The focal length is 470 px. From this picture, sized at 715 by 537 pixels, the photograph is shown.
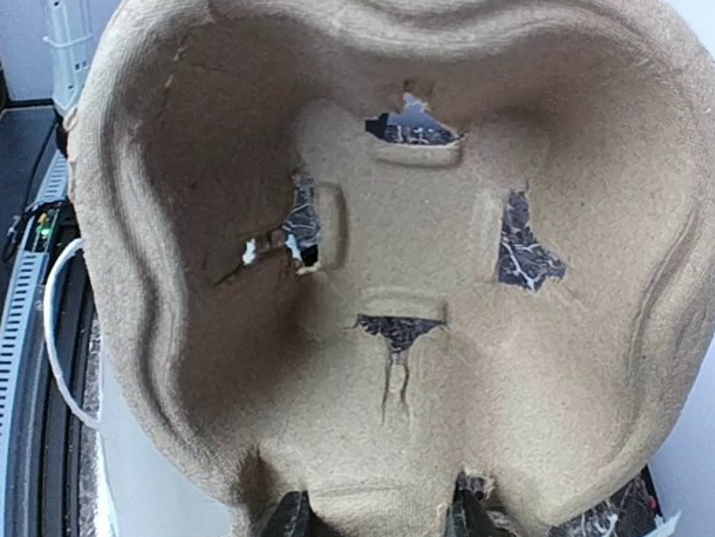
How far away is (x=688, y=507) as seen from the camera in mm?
471

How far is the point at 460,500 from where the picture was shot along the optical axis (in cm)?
8.3

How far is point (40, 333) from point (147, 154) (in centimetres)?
55.0

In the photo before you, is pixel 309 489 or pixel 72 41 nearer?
pixel 309 489

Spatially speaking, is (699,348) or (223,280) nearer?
(699,348)

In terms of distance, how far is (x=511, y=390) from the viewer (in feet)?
0.311

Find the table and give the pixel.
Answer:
[520,252]

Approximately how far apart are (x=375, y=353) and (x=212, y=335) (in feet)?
0.121

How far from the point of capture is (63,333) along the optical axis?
1.592ft

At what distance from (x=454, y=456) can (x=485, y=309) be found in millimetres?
34

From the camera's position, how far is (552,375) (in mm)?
89

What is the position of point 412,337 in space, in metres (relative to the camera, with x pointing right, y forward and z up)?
(0.012, 0.104, -0.015)

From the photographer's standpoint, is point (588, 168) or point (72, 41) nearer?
point (588, 168)

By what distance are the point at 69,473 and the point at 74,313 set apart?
0.193 m

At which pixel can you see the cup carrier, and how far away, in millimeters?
[417, 217], 101 millimeters

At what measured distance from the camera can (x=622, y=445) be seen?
0.072 metres

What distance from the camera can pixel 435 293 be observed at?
0.106 meters

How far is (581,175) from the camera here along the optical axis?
0.079 m

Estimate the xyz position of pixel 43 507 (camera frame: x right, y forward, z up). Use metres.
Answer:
(-0.331, 0.372, -0.246)
